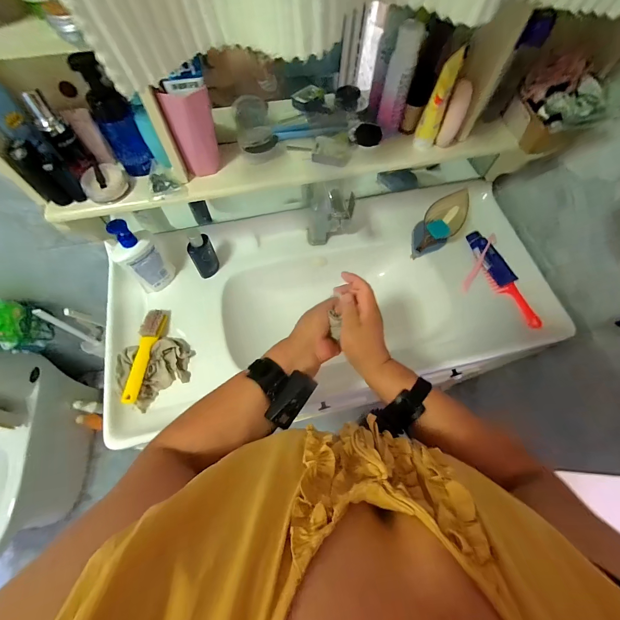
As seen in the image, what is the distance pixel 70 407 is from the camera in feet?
3.920

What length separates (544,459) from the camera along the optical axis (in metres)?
1.004

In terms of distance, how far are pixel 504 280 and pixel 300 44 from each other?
733 millimetres

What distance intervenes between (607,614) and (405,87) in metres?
0.644

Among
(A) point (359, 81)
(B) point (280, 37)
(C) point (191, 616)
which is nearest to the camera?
(C) point (191, 616)

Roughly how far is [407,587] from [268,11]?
44.4 cm

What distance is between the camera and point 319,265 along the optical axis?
808 mm

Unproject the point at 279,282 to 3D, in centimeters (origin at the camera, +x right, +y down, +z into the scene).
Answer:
(-8.5, -7.5, 81.5)

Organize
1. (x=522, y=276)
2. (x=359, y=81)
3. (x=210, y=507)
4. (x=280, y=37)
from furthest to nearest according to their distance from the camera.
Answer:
(x=522, y=276)
(x=359, y=81)
(x=280, y=37)
(x=210, y=507)

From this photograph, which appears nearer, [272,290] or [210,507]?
[210,507]

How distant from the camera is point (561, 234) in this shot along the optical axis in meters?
0.698

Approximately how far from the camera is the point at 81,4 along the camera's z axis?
237mm

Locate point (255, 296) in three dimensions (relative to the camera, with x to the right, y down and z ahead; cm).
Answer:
(-14.8, -3.6, 80.3)

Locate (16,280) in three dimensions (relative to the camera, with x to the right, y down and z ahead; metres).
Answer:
(-0.776, -0.079, 0.782)

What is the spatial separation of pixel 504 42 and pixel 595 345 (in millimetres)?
657

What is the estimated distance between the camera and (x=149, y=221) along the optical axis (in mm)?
733

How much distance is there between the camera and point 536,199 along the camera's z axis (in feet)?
2.401

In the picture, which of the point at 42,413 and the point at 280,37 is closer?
the point at 280,37

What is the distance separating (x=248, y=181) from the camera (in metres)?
0.556

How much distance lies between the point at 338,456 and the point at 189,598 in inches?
6.01

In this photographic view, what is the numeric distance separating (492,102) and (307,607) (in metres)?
0.801

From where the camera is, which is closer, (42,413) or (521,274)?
(521,274)

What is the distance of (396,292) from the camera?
2.686 ft
